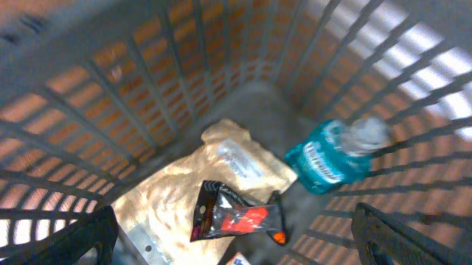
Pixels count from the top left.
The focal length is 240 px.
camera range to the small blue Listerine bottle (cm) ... 28.0
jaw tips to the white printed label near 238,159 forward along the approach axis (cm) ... 24.2
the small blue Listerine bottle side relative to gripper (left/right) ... right
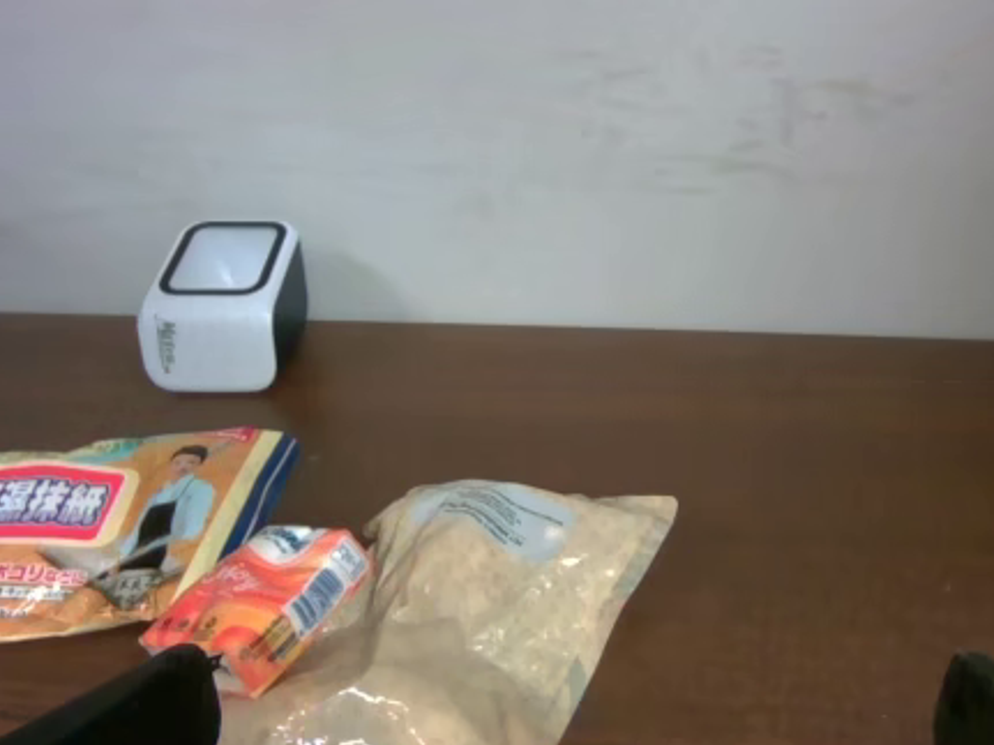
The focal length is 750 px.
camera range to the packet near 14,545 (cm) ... 32.7
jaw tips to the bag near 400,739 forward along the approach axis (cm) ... 10.4
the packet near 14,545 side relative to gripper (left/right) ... left
